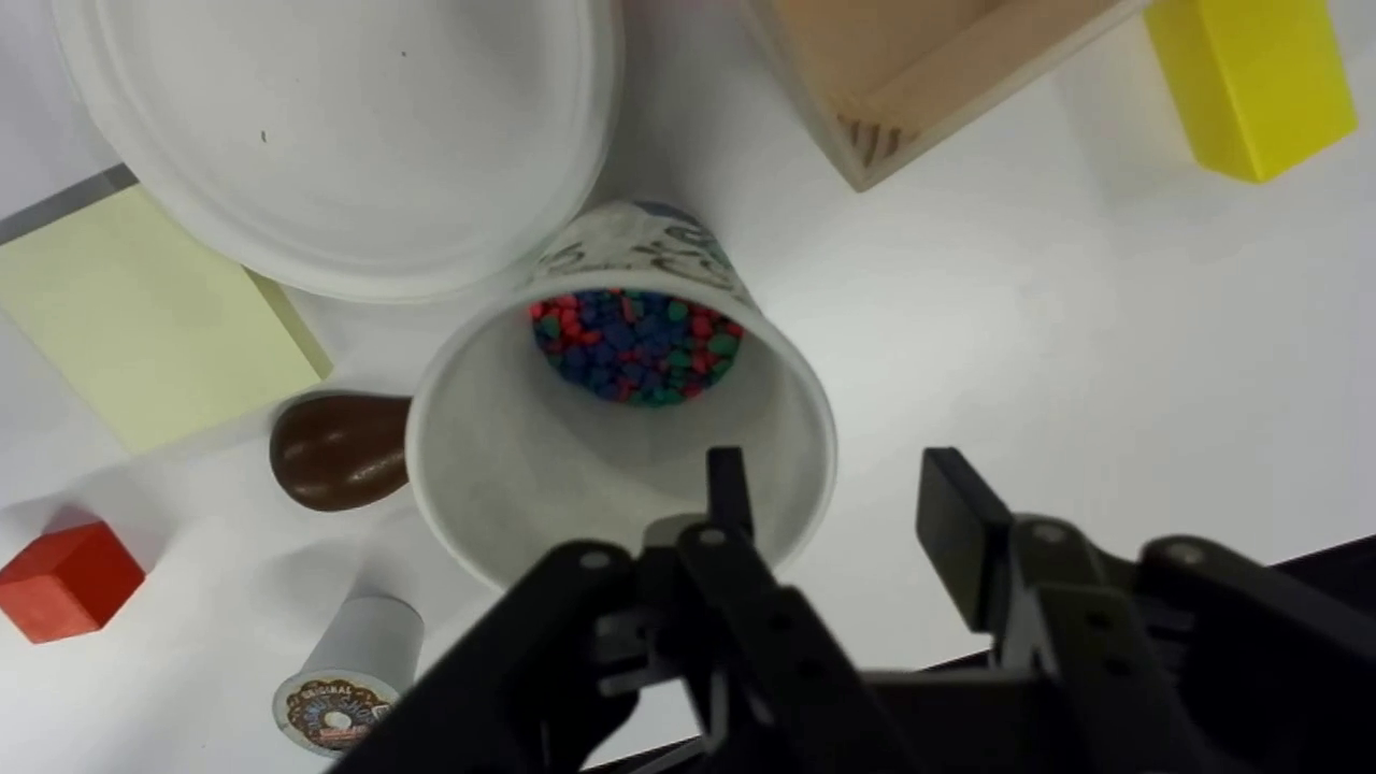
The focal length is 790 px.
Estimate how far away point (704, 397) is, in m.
0.24
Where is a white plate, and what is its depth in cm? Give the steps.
Position in the image: (366, 138)
Edge pixels: (117, 151), (605, 151)
Size in the image = 605 - 117 = 488 px
Actual size ≈ 13.4 cm
Distance = focal length · actual size / size in the image = 790 · 13.4 / 488 = 21.7 cm
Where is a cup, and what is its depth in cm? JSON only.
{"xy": [546, 466], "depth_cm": 20.7}
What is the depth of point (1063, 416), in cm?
29.0
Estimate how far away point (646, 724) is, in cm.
36.7
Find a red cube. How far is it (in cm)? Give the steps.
Position in the image: (69, 582)
Edge pixels: (32, 542), (103, 625)
Size in the image = √((103 - 32)² + (625 - 542)²) = 109 px
Actual size ≈ 4.2 cm
Distance = focal length · actual size / size in the image = 790 · 4.2 / 109 = 30.4 cm
